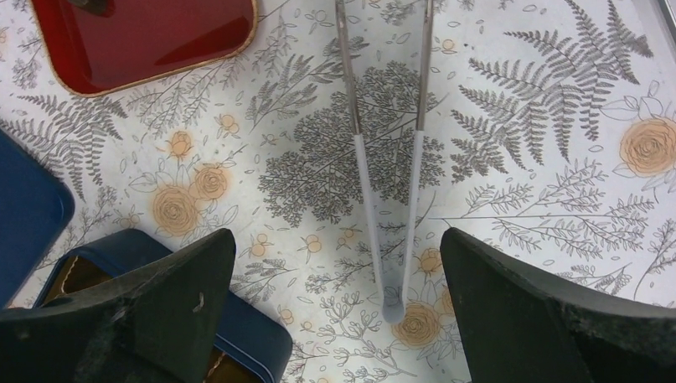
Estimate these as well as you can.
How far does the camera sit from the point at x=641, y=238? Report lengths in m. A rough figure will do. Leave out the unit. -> 0.26
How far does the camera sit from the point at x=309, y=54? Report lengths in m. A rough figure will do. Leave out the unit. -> 0.27
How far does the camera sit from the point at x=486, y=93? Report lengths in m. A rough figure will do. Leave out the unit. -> 0.26
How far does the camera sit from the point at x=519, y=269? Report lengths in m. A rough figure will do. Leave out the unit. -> 0.10
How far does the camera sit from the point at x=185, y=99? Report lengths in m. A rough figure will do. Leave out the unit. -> 0.29
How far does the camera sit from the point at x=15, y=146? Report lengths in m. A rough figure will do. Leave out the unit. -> 0.31
